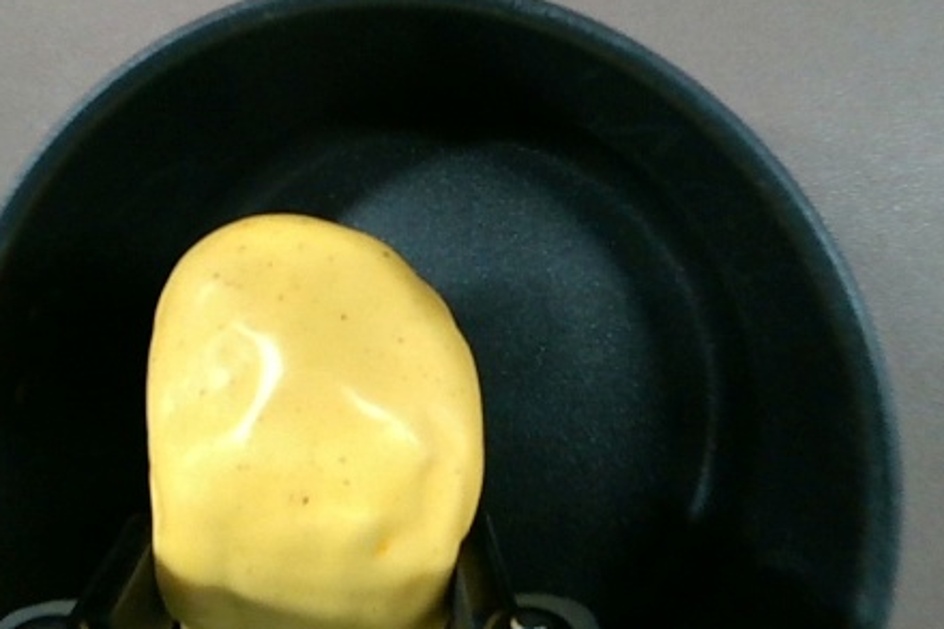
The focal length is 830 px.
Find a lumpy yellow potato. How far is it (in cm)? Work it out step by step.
Location: (318, 400)
Endpoints: (151, 455), (481, 455)
Size in the image = 481 - 151 = 330 px
Actual size ≈ 5.5 cm
Distance from the camera = focal length * actual size / size in the image = 830 * 5.5 / 330 = 13.8 cm
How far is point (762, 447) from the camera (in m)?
0.188
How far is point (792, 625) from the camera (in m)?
0.157
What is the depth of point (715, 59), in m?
0.213
